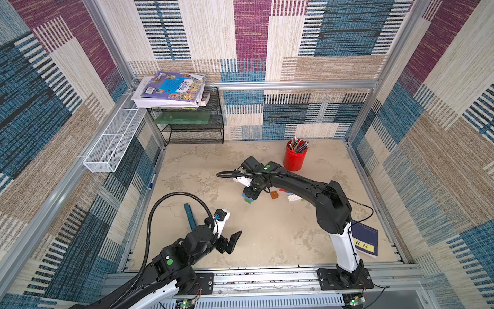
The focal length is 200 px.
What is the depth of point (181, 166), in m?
1.136
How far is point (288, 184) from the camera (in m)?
0.613
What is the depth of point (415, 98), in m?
0.774
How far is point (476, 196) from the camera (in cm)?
57.1
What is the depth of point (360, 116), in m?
1.104
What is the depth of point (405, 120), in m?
0.823
